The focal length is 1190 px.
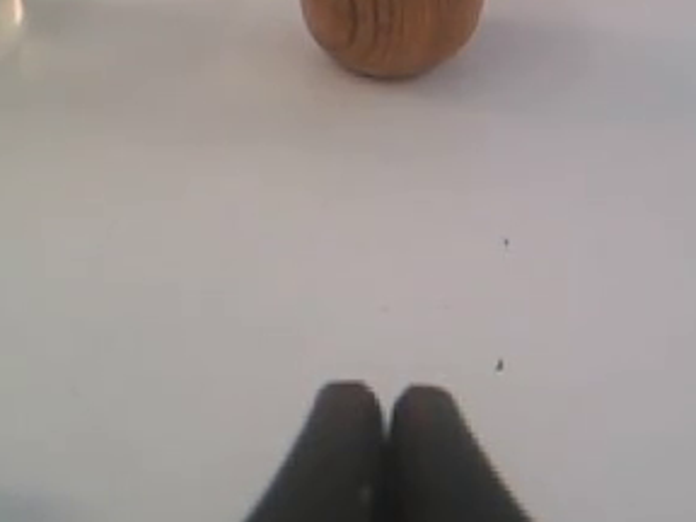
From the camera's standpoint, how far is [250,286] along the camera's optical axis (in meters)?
0.402

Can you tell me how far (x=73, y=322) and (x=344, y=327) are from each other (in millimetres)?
88

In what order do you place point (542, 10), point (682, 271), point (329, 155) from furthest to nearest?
point (542, 10) → point (329, 155) → point (682, 271)

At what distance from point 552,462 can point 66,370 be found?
15.0 cm

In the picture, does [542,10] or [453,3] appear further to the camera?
[542,10]

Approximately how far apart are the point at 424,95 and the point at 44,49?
0.172 m

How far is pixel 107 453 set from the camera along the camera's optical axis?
0.346 meters

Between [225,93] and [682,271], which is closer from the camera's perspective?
[682,271]

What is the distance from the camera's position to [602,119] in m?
0.476

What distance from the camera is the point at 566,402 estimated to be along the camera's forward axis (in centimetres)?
35.7

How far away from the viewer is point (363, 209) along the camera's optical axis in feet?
1.425

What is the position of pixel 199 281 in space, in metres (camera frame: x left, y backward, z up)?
(0.050, -0.405, -0.007)

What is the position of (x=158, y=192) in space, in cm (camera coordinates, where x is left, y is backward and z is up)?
(7.1, -44.6, 2.6)

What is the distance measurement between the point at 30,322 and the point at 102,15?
0.689ft

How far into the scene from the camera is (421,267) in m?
0.407

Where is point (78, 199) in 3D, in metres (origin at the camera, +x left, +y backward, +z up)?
(0.100, -0.445, 0.023)

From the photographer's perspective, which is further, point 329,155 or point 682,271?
point 329,155

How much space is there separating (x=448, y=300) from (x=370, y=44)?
0.451ft

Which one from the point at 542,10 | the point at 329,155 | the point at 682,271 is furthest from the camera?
the point at 542,10

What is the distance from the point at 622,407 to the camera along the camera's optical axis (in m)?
0.354

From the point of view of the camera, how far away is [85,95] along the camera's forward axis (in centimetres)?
50.0

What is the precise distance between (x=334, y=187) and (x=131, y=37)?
14.9 cm

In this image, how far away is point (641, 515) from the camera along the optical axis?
323mm
